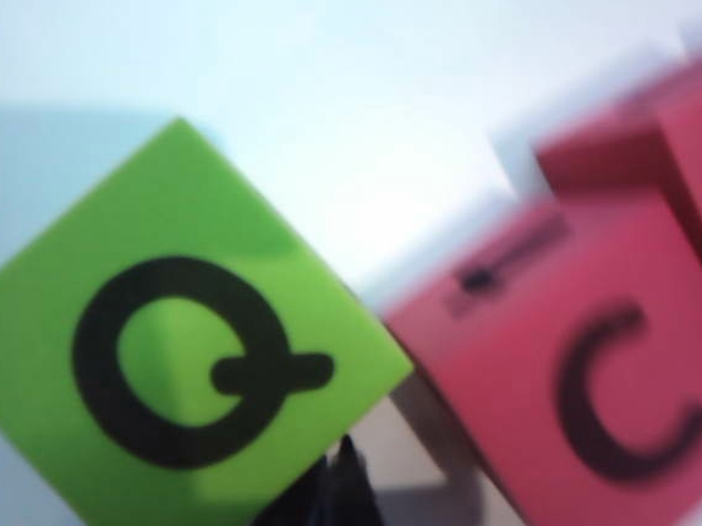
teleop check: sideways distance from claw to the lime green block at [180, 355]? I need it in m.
0.020 metres to the left
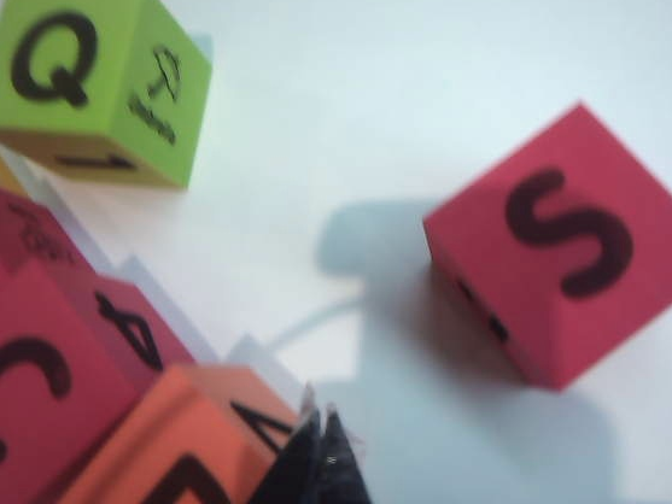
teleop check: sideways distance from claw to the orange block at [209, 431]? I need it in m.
0.030 metres to the left
